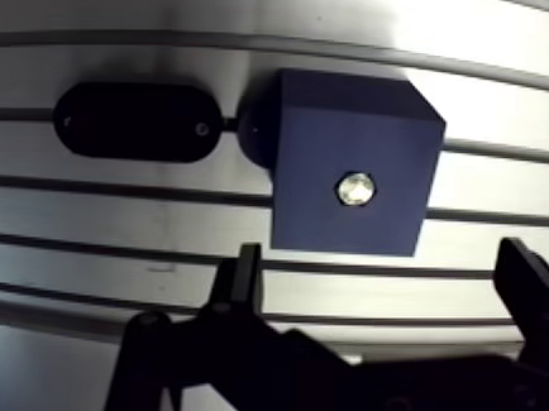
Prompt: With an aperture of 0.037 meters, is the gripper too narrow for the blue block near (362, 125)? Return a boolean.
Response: true

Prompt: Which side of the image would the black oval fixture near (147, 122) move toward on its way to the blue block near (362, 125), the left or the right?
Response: right

